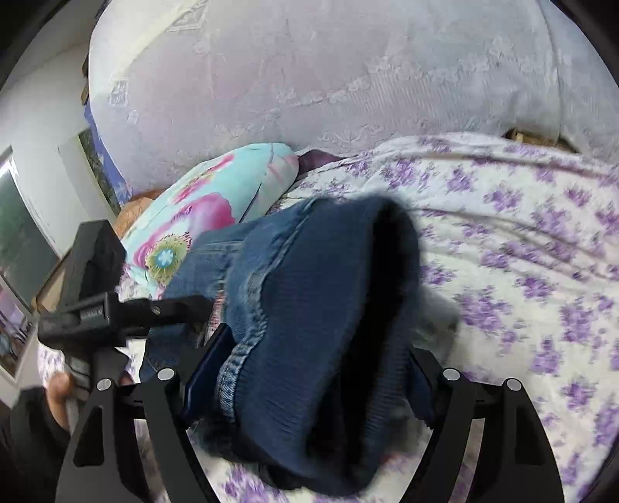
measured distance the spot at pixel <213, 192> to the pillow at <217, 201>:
34 millimeters
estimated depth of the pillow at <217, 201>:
397 millimeters
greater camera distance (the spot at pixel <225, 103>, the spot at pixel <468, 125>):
The spot at pixel <225, 103>
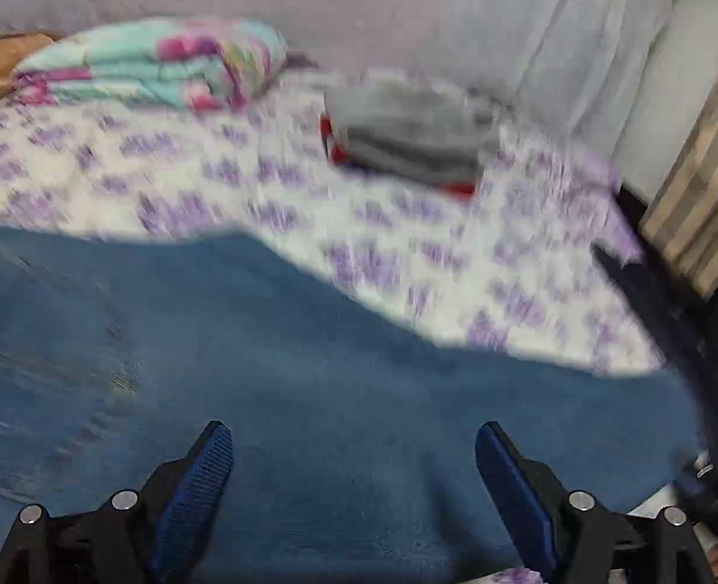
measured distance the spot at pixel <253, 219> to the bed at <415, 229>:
165 millimeters
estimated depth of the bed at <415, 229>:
364 millimeters
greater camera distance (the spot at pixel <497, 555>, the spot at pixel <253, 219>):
The spot at pixel <253, 219>
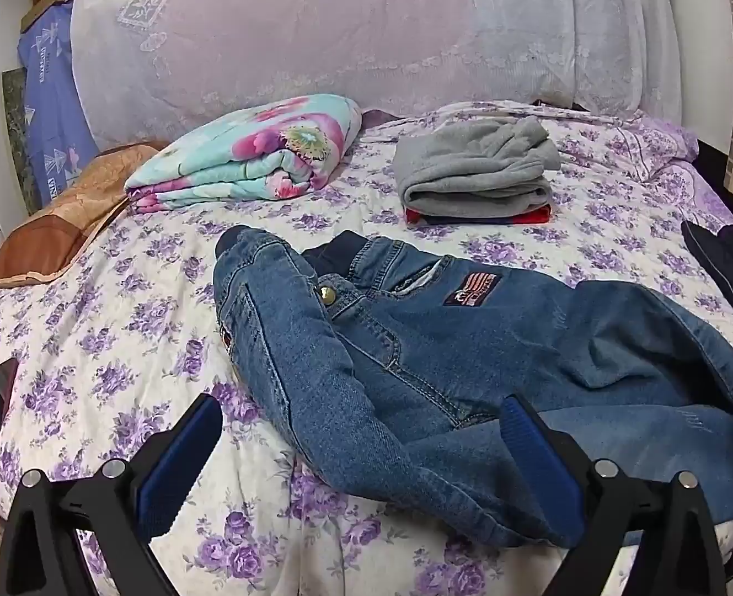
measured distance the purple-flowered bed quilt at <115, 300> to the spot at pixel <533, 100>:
946 millimeters
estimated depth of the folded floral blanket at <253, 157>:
506 millimeters
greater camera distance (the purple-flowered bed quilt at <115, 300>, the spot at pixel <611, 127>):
The spot at pixel <611, 127>
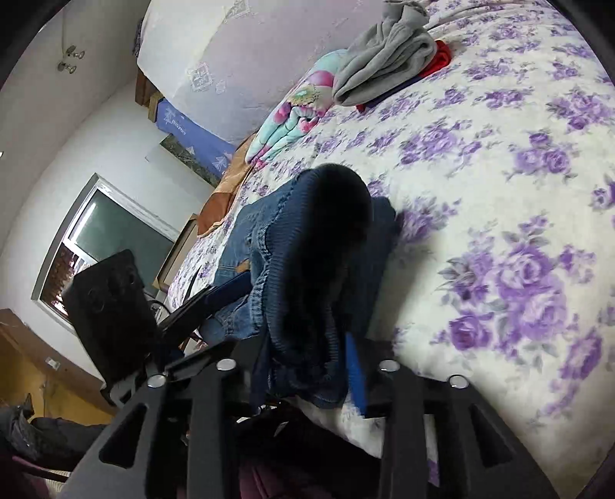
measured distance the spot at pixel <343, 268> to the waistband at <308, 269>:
19 millimeters
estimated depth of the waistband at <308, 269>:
111 millimeters
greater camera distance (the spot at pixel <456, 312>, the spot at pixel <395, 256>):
The spot at pixel <395, 256>
